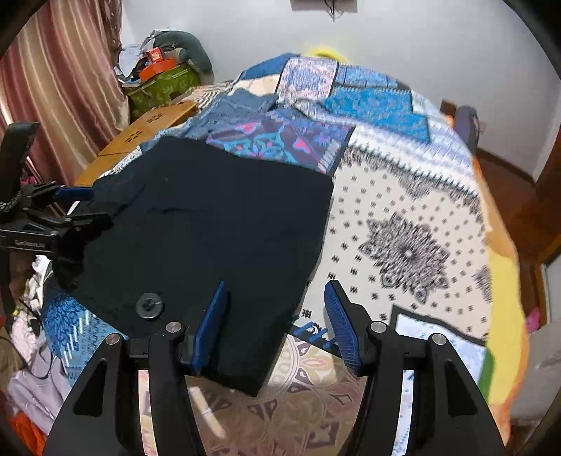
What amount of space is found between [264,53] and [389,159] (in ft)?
4.819

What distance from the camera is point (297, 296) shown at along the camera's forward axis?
0.439ft

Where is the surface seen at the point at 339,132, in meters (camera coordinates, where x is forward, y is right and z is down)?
(0.302, 0.102, -0.158)

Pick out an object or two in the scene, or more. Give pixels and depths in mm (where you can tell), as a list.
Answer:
- curtain (63, 81)
- bedspread (403, 228): 205 mm
- black button (150, 306): 110 mm

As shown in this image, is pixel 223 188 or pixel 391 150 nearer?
pixel 223 188

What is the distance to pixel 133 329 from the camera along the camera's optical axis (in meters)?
0.107

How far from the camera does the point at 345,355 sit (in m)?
0.074

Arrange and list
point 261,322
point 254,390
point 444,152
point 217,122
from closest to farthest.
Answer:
point 254,390, point 261,322, point 444,152, point 217,122

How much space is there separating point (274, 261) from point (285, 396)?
0.090 metres

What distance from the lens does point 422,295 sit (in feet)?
0.501

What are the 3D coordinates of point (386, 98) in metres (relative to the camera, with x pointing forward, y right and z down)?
(0.405, 0.275, -0.333)

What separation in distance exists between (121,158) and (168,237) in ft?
2.043

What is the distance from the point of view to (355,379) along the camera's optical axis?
0.338 ft

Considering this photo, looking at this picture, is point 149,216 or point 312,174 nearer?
point 149,216

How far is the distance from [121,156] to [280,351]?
0.756 meters

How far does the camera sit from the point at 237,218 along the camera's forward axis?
6.90 inches

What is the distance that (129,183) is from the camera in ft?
0.699

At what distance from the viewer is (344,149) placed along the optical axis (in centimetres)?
28.0
